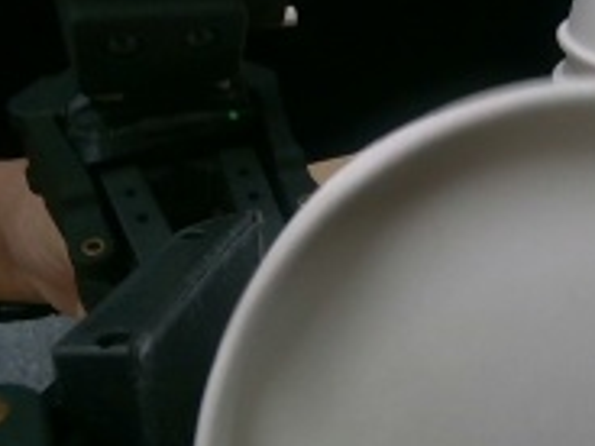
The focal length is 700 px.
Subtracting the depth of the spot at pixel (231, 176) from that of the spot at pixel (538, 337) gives -139 mm.
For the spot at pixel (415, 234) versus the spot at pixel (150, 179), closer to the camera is the spot at pixel (415, 234).
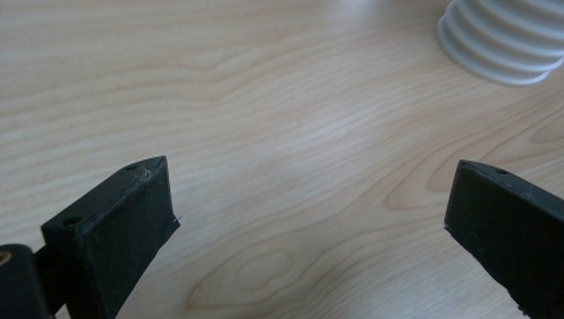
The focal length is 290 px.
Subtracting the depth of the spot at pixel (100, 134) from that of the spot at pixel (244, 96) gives 25 mm.
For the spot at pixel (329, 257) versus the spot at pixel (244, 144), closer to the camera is the spot at pixel (329, 257).
